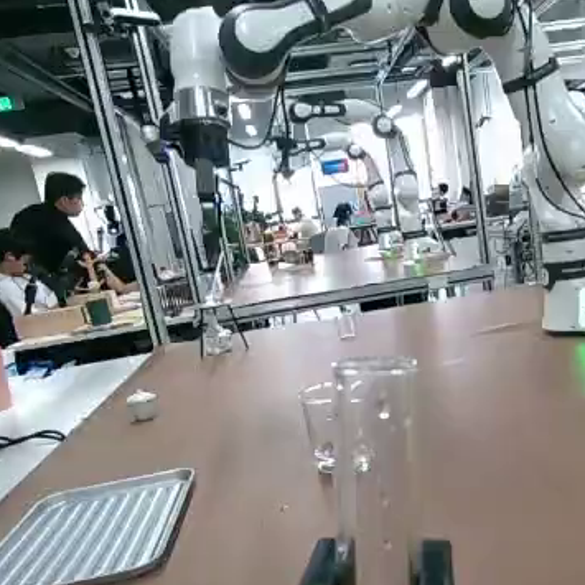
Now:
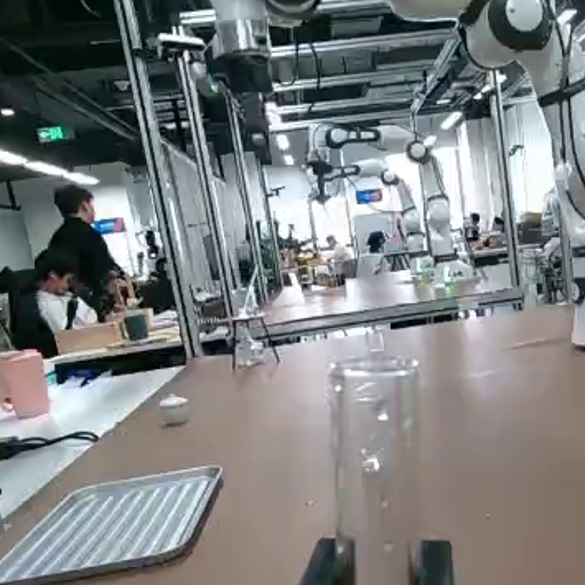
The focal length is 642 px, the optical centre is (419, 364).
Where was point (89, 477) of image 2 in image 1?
[57, 482]
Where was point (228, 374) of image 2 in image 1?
[196, 364]
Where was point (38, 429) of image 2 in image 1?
[0, 427]
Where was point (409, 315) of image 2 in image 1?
[378, 294]
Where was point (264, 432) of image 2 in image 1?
[236, 428]
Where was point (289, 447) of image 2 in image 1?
[261, 445]
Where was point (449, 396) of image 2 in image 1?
[421, 387]
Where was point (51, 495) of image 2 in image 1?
[18, 502]
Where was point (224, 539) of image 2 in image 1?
[200, 549]
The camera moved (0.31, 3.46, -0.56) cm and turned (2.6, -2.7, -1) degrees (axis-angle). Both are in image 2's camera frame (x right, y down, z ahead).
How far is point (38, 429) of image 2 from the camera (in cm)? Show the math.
Match in image 1: (0, 427)
Lens distortion: too large to triangulate
Depth: about 131.2 cm
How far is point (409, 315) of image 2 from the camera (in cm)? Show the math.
Match in image 1: (378, 294)
Lens distortion: small
Corrected for the turn = (378, 294) rotated by (-2.6, 2.7, 1) degrees = (409, 323)
Disparity in y = 323 - 315 = 8 px, too small to triangulate
Depth: about 259.4 cm
